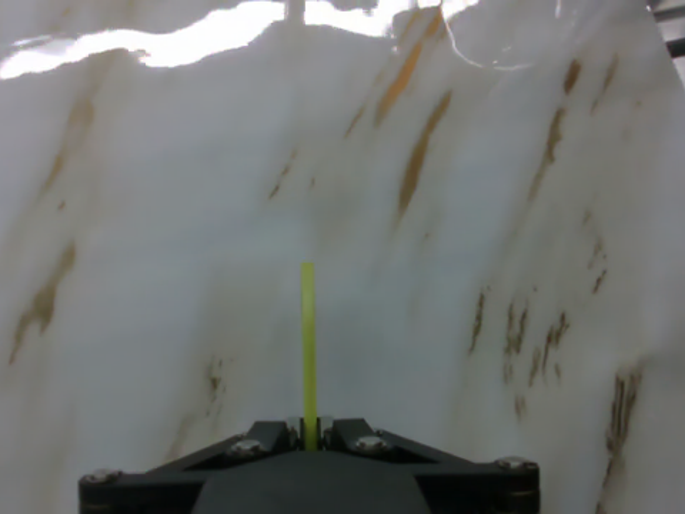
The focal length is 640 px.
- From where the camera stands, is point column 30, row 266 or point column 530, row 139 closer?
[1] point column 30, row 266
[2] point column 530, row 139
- 1
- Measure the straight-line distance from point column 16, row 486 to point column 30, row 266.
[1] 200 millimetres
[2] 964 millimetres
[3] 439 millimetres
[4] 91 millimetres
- 4
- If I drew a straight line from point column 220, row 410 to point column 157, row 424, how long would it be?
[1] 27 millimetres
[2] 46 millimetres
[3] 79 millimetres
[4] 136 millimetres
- 1
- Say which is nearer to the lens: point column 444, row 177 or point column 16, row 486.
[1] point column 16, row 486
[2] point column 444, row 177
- 1
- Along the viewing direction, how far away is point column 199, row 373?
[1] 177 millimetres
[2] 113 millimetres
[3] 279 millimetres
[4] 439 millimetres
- 3
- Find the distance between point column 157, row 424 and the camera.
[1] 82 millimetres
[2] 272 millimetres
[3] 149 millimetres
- 2
